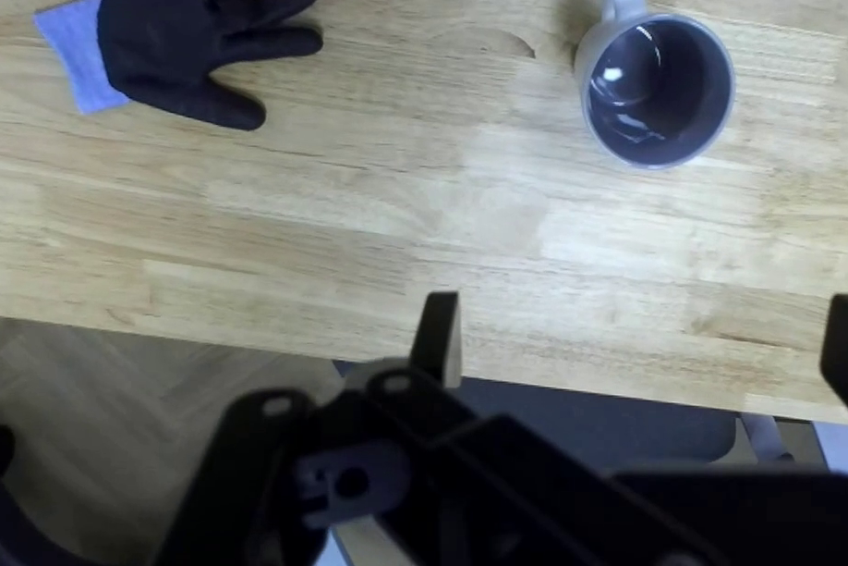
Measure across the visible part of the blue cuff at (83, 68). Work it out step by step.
Physical size ≈ 7.3 cm
Edge pixels: (67, 4), (95, 111)
Size in the image = √((95 - 67)² + (111 - 4)²) = 111 px
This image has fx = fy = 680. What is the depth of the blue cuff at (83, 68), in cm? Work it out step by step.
Distance = focal length × physical size / size in the image = 680 × 7.3 / 111 = 44.7 cm
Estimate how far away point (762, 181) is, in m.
0.53
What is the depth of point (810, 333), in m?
0.58
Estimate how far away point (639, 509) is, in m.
0.08
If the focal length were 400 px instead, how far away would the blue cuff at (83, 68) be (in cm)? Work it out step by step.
Distance = focal length × physical size / size in the image = 400 × 7.3 / 111 = 26.3 cm
